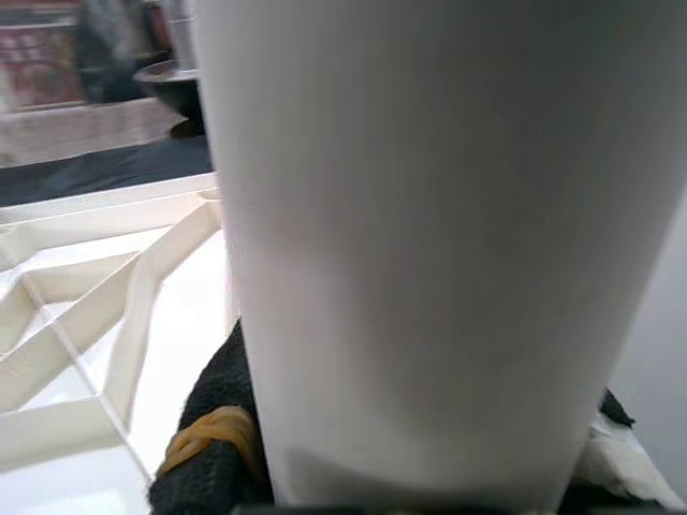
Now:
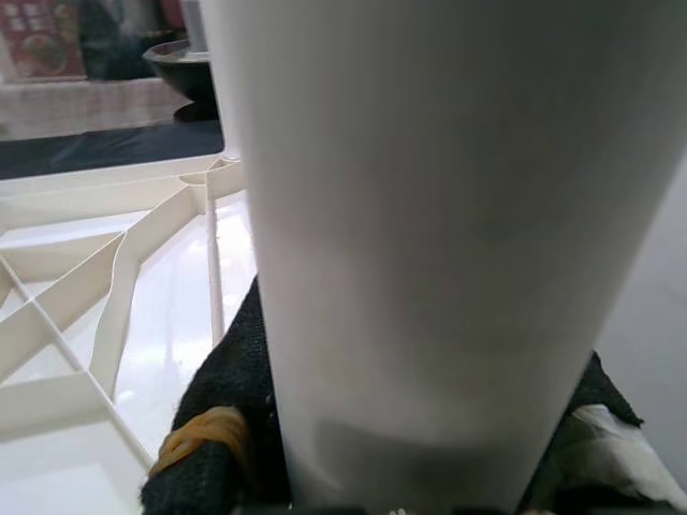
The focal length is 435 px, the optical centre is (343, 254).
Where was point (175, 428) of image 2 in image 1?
on the gripper
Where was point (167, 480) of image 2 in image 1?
on the gripper
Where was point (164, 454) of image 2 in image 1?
on the gripper
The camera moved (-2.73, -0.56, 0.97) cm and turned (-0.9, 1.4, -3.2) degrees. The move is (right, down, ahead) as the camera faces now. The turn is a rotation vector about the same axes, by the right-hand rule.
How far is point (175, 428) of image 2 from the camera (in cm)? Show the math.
Same point in image 1: it moves with the camera, so can't triangulate
Depth ≈ 6.6 cm
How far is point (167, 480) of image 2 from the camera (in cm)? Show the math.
Same point in image 1: it moves with the camera, so can't triangulate
Depth ≈ 6.1 cm
